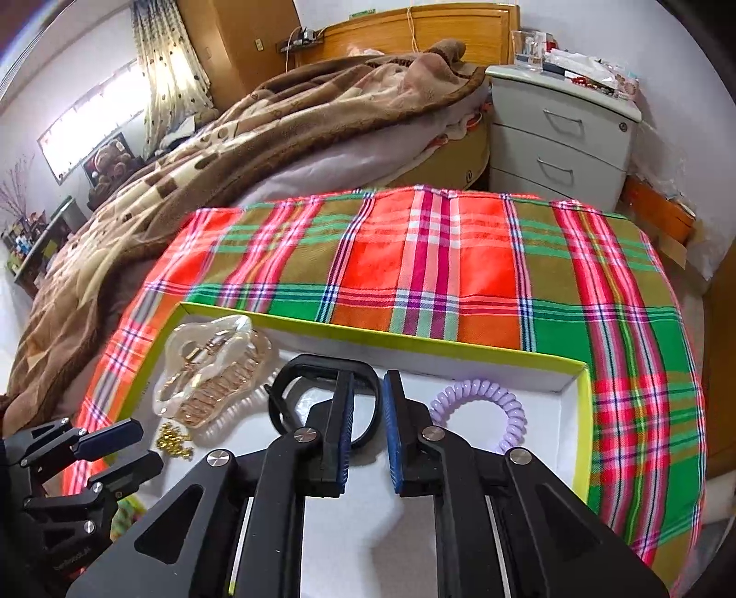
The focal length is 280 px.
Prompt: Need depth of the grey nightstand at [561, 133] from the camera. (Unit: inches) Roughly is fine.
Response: 18 inches

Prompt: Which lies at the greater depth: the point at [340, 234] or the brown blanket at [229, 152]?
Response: the brown blanket at [229, 152]

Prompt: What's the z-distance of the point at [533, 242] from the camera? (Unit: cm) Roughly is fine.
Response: 19 centimetres

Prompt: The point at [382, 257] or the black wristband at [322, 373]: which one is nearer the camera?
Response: the black wristband at [322, 373]

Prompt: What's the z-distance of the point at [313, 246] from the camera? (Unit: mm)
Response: 228 millimetres

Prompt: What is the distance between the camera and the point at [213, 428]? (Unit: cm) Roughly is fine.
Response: 16 centimetres

